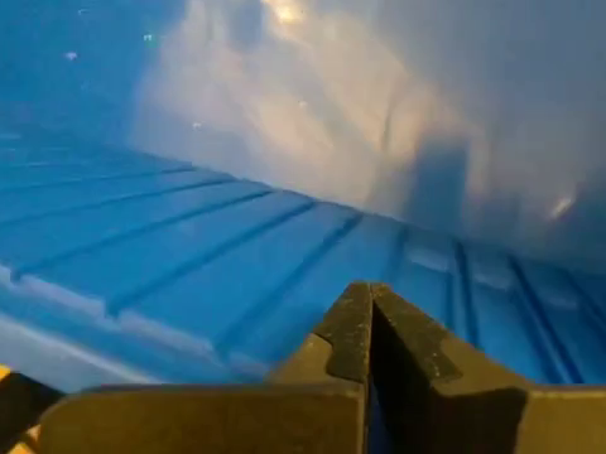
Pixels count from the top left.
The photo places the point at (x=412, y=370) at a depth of 6.5 centimeters.
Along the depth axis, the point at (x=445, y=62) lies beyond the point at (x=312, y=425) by 17.3 centimeters.
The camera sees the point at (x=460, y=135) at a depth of 21.1 centimeters.
